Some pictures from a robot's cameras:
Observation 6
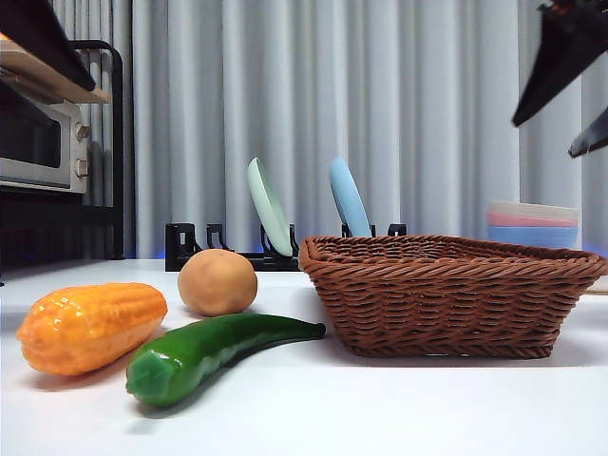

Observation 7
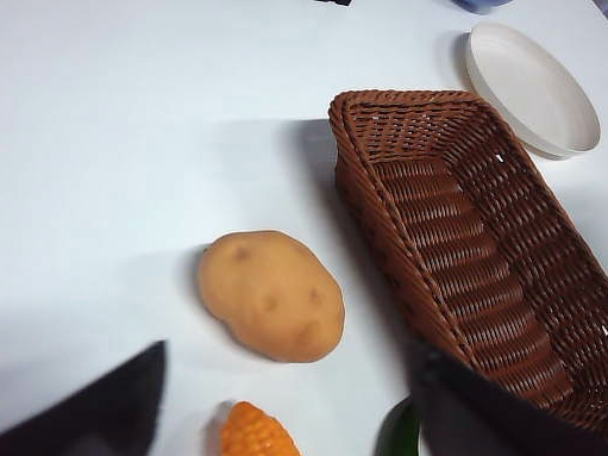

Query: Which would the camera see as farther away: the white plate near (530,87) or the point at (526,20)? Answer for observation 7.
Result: The point at (526,20).
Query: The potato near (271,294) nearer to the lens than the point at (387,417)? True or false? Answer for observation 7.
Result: True.
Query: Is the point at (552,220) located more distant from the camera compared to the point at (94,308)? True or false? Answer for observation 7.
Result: True.
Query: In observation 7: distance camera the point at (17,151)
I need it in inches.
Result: 13.1 in.
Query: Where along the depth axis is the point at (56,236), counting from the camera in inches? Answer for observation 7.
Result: 12.5 in.
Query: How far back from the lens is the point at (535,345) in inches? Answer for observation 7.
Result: 16.5 in.
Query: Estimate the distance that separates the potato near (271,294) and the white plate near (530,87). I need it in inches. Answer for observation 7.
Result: 22.1 in.
